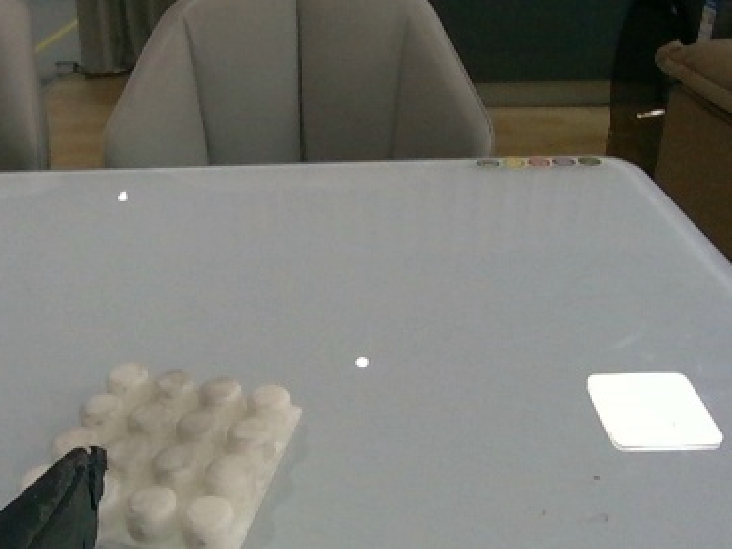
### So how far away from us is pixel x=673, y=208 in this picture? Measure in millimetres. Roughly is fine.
790 millimetres.

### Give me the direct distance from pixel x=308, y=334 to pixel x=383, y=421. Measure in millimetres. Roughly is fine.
113 millimetres.

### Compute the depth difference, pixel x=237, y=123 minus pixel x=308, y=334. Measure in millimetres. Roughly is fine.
373 millimetres.

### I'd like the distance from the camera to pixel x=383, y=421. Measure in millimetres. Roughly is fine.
509 millimetres.

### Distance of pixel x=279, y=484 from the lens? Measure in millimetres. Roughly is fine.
457 millimetres.

